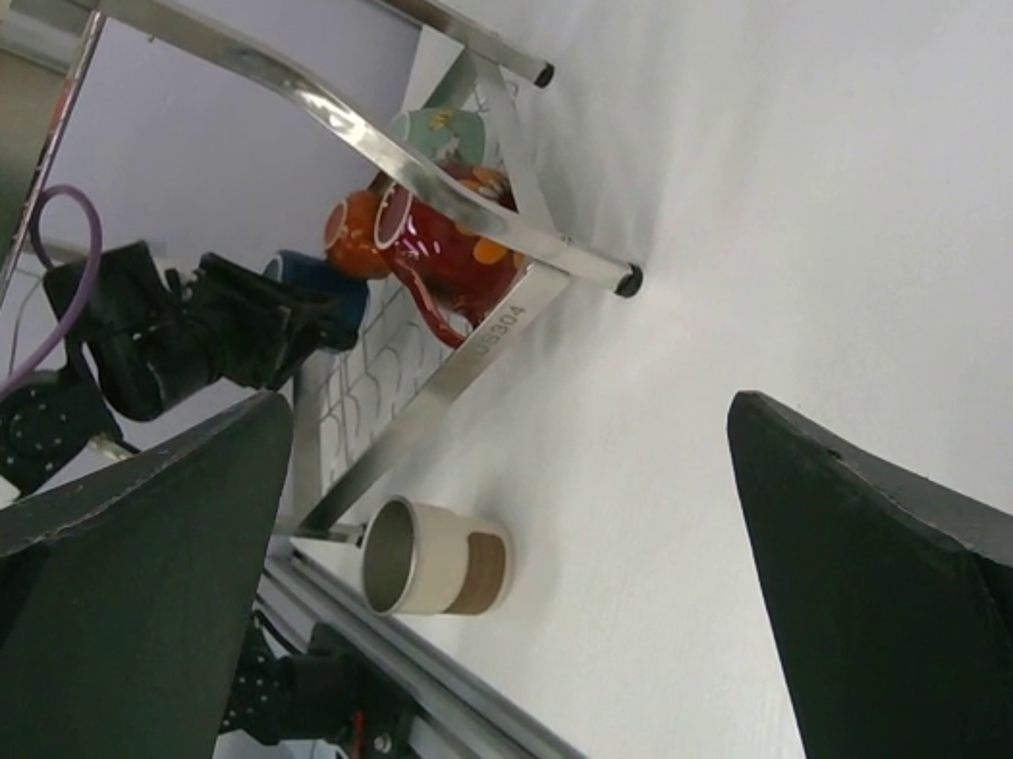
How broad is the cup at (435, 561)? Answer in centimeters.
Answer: 6.7 cm
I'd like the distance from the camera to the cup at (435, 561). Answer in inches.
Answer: 19.0 in
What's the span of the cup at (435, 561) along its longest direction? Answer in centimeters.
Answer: 10.4 cm
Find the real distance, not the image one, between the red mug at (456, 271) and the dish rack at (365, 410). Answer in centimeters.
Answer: 23.5 cm
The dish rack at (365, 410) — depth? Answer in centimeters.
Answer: 69.6 cm
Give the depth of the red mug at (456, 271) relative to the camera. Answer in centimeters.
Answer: 52.1 cm
